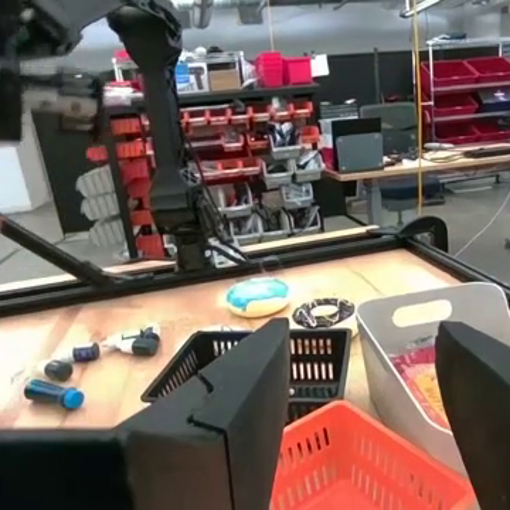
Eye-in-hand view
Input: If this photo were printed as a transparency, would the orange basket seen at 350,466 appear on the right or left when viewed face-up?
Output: right
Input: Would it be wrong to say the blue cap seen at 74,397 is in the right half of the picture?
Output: yes
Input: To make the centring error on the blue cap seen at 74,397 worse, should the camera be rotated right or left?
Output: right
